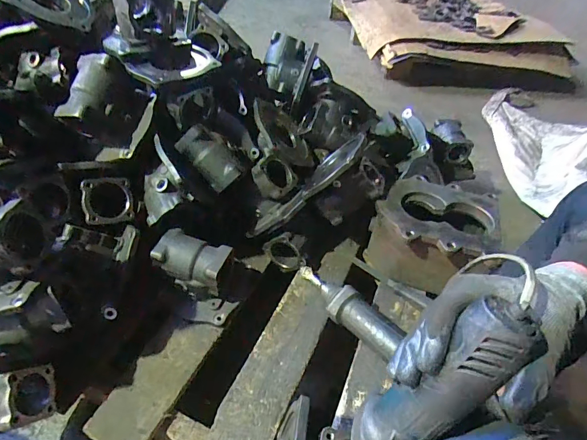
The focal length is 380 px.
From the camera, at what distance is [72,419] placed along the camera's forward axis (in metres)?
0.657

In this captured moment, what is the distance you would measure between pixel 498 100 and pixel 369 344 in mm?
1348

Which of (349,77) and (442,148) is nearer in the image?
(442,148)

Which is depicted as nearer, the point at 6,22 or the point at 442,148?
the point at 6,22

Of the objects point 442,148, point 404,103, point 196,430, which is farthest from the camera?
point 404,103

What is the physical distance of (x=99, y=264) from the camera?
62.6 cm

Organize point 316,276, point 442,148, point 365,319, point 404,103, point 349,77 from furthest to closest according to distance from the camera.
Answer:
1. point 349,77
2. point 404,103
3. point 442,148
4. point 316,276
5. point 365,319

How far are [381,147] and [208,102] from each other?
401mm

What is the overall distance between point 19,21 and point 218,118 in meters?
0.400

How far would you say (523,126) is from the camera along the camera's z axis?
57.63 inches

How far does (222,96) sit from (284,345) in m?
0.488

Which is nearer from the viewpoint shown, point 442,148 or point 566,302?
point 566,302

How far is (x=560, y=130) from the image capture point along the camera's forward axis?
1.439 m

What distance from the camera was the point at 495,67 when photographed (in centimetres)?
177.0

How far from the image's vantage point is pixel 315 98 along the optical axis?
0.801 metres

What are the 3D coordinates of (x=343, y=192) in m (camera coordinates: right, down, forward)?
(0.096, -0.052, 0.736)

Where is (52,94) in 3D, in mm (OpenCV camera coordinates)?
(-479, -249, 752)

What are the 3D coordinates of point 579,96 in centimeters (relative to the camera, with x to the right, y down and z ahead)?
(167.3, -72.0, 225.7)

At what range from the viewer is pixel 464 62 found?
1720 mm

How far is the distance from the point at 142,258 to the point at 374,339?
1.386 ft

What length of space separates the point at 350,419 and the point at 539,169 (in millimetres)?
1127

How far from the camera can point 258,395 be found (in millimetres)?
592

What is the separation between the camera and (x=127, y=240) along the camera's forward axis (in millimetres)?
658
